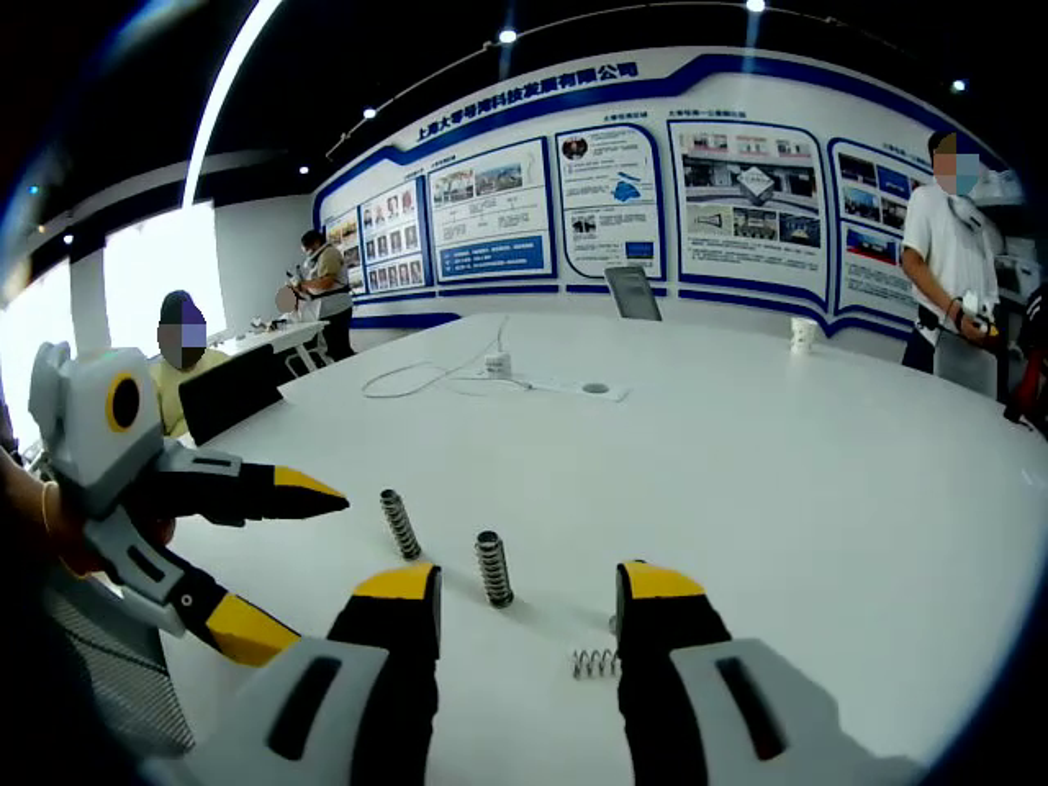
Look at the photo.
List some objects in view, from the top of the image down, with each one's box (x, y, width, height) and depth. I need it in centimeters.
- blue white display board: [668, 121, 161, 185], 140.5 cm
- blue white display board: [555, 124, 110, 156], 181.0 cm
- blue white display board: [429, 139, 126, 144], 233.5 cm
- blue white display board: [360, 177, 72, 118], 289.3 cm
- blue white display board: [324, 206, 40, 87], 334.4 cm
- black mesh chair: [604, 265, 58, 56], 133.6 cm
- white paper cup: [791, 318, 28, 36], 60.0 cm
- white power adapter: [485, 352, 28, 28], 55.4 cm
- metal spring: [380, 490, 41, 70], 20.8 cm
- metal spring: [475, 531, 39, 77], 16.9 cm
- metal spring: [571, 648, 50, 32], 14.4 cm

